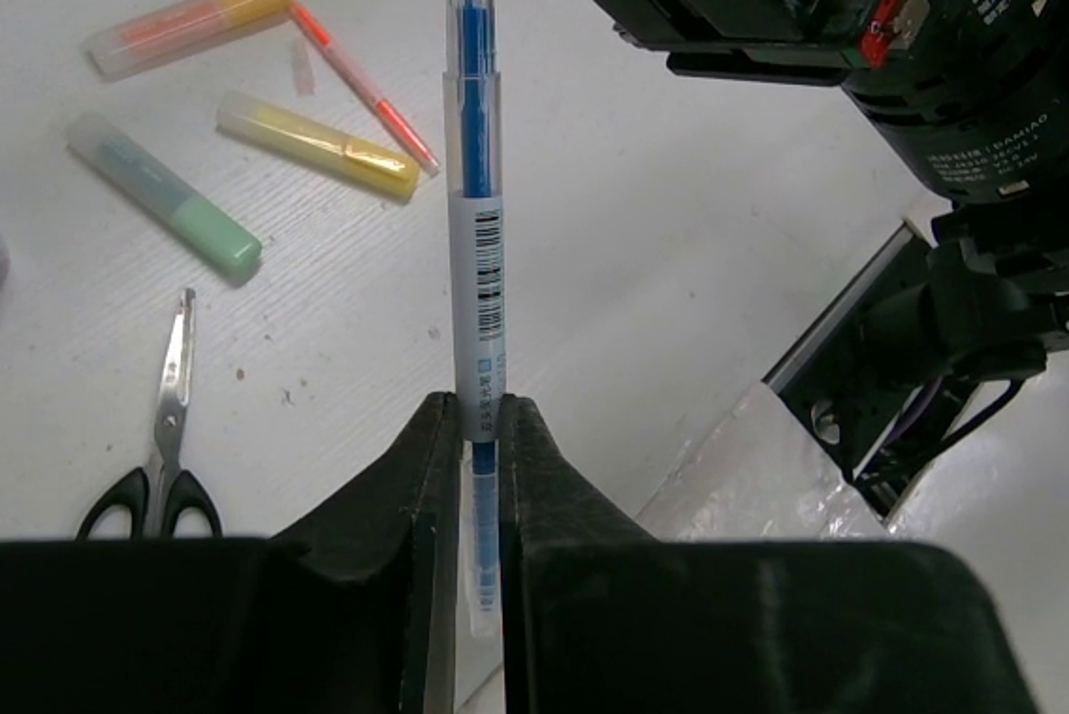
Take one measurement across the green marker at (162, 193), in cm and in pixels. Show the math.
Real size ~ 12.3 cm
Endpoints: (74, 123), (256, 269)
Size in pixels = sqrt((256 - 74)**2 + (269 - 123)**2) = 233 px
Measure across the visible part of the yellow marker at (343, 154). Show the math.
Real size ~ 12.0 cm
Endpoints: (219, 106), (417, 183)
Size in pixels = sqrt((417 - 219)**2 + (183 - 106)**2) = 212 px
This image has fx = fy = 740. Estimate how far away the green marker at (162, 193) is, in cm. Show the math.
Distance from the camera = focal length * real size / size in pixels = 740 * 12.3 / 233 = 39.1 cm
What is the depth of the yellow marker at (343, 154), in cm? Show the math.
Distance from the camera = focal length * real size / size in pixels = 740 * 12.0 / 212 = 41.9 cm
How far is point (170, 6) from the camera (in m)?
0.424
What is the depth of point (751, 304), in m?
0.508
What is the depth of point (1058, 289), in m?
0.254
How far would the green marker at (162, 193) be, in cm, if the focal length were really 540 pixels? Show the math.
Distance from the camera = focal length * real size / size in pixels = 540 * 12.3 / 233 = 28.5 cm
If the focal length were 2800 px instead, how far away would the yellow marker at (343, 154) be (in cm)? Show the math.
Distance from the camera = focal length * real size / size in pixels = 2800 * 12.0 / 212 = 158.5 cm
